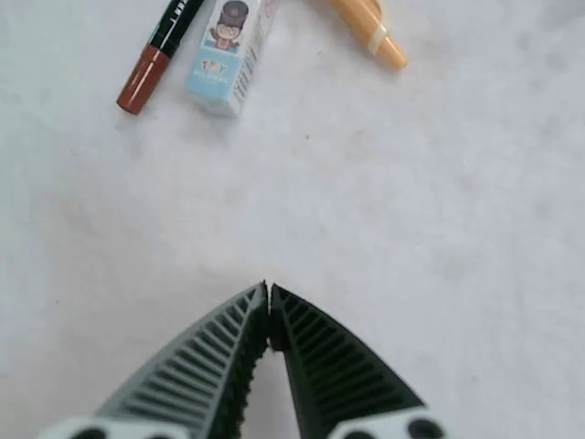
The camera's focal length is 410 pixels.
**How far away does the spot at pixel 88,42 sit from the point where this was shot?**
From where the picture was taken, the spot at pixel 88,42 is about 173 millimeters away.

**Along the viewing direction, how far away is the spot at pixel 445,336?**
The range from the camera to the spot at pixel 445,336 is 151 millimeters.

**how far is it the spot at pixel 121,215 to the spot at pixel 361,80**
The distance of the spot at pixel 121,215 from the spot at pixel 361,80 is about 110 millimeters.

